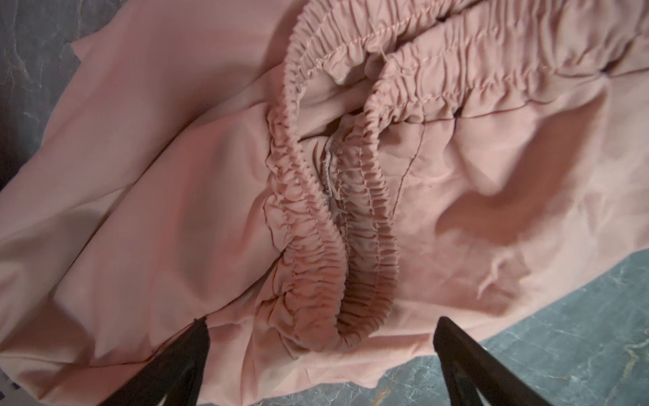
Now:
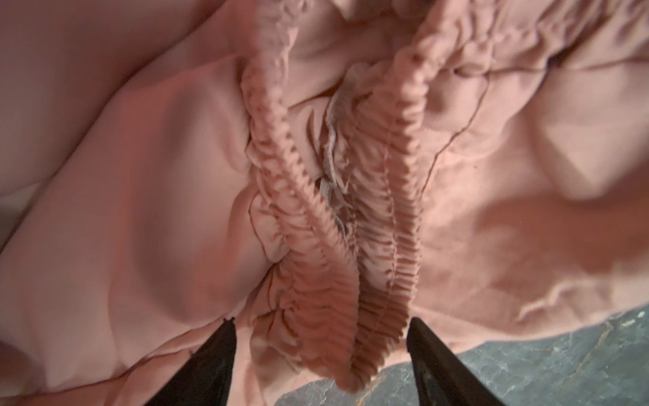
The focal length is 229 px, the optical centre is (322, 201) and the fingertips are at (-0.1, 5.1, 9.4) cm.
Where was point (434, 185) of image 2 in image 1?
[403, 200]
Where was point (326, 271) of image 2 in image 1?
[321, 252]
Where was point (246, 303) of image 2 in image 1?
[253, 293]
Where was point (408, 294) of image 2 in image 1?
[391, 282]
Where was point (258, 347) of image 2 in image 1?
[260, 329]
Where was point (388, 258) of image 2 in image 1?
[373, 252]
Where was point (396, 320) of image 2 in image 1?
[382, 306]
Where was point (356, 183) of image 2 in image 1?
[345, 186]
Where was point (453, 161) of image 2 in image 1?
[414, 182]
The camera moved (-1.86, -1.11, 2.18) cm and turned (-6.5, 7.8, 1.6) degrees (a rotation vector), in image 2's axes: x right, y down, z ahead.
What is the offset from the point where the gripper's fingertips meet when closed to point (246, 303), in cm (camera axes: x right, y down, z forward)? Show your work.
Match in image 1: (253, 293)
Lens distortion: small
Without the rotation = (253, 293) rotated by (6.5, -7.8, -1.6) degrees = (223, 270)
Shift in y = 270 − 303 = -33 px
Pixels from centre = 270 − 201 = 69 px
Depth = (focal length × move down − pixels from centre × move ahead) / shift = (229 × (-1.11) − 69 × 2.18) / (-33) = (-254.19 − 150.42) / (-33) = -404.61 / (-33) = 12.3 cm
Right of the camera ≈ -4.0 cm
Down from the camera ≈ 5.1 cm
From the fingertips = (right, down, depth) − fingertips = (-4.0, 5.1, 12.3) − (-0.1, 5.1, 9.4) = (-3.9, 0.0, 2.9) cm
Between the fingers? no
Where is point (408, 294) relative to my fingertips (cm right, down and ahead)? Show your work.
Match in image 1: (391, 282)
Lens distortion: small
Without the rotation = (391, 282) rotated by (6.5, -7.8, -1.6) degrees = (358, 250)
Shift in x = 358 − 408 = -50 px
Pixels from centre = 358 − 322 = 36 px
Depth = (focal length × move right − pixels from centre × move ahead) / shift = (229 × (-1.86) − 36 × 2.18) / (-50) = (-425.94 − 78.48) / (-50) = -504.42 / (-50) = 10.1 cm
Right of the camera ≈ 3.8 cm
Down from the camera ≈ 3.8 cm
From the fingertips = (right, down, depth) − fingertips = (3.8, 3.8, 10.1) − (-0.1, 5.1, 9.4) = (3.9, -1.3, 0.7) cm
Between the fingers? maybe
